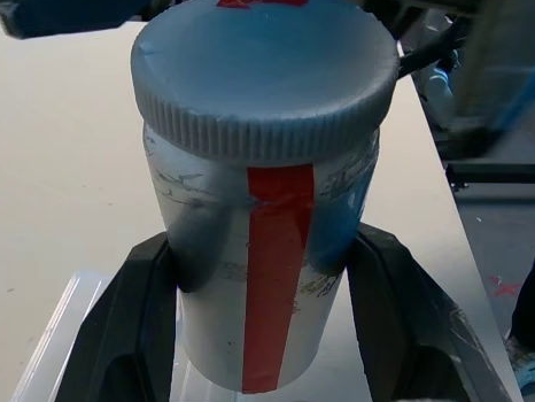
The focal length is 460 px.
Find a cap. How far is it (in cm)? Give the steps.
Location: (256, 77)
Opposite edges: (132, 77), (396, 77)
Apparent span = 396 - 132 = 264 px
Actual span ≈ 4.5 cm
Depth = focal length * actual span / apparent span = 460 * 4.5 / 264 = 7.8 cm
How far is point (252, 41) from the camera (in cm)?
8.1
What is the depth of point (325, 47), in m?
0.08
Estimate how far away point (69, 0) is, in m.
0.10
